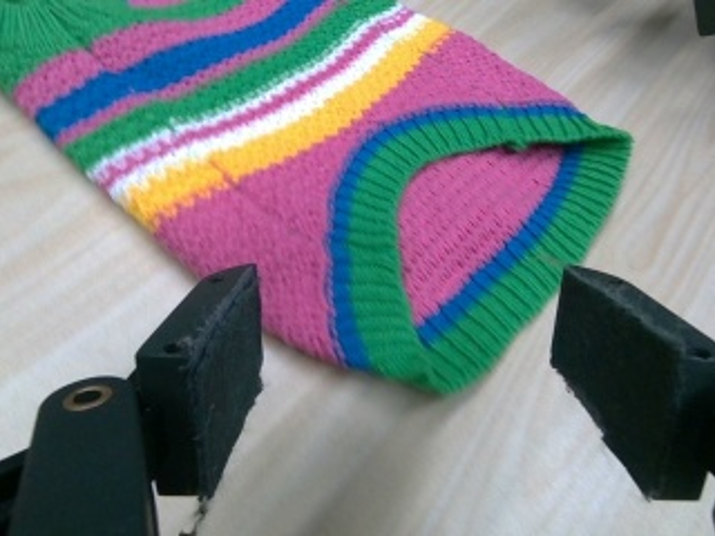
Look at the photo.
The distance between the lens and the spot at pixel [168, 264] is 14.9 cm.
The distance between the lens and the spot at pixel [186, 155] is 16.1 cm.
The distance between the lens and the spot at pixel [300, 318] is 13.5 cm.
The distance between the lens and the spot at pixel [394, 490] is 12.3 cm.
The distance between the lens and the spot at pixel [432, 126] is 18.8 cm.
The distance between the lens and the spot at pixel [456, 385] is 13.7 cm.
